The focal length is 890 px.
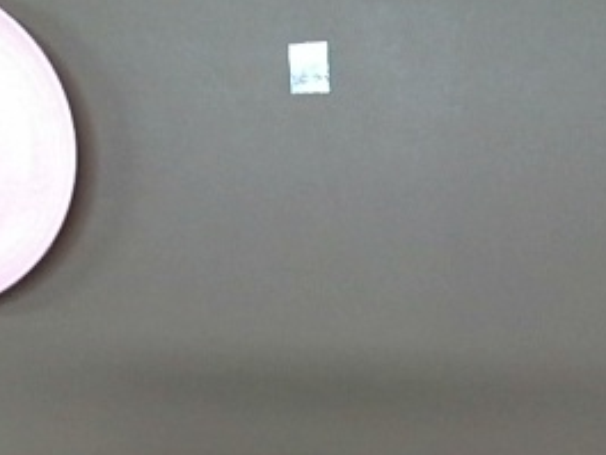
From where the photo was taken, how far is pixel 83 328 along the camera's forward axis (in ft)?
1.902

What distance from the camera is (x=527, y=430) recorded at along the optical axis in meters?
0.563

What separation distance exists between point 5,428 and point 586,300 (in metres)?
0.391

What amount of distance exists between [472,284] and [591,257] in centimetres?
7.7

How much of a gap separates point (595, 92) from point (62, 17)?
0.330 meters

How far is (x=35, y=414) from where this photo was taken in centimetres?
58.4

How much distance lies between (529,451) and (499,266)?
124 millimetres

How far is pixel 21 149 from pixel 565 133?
1.113ft

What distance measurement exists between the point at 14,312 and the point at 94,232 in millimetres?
76

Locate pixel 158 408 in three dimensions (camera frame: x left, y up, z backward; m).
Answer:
(0.095, -0.120, -0.579)

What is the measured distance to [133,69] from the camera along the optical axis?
57.2 centimetres

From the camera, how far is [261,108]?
56.7 centimetres

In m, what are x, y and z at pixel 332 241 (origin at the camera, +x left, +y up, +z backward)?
(-0.019, -0.010, -0.567)

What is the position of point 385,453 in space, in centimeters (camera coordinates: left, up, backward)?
(-5.4, -14.9, -57.0)

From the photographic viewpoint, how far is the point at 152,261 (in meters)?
0.575

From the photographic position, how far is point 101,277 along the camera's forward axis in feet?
1.895

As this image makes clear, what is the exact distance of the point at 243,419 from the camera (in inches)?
22.65

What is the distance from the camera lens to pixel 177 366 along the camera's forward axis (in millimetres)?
577
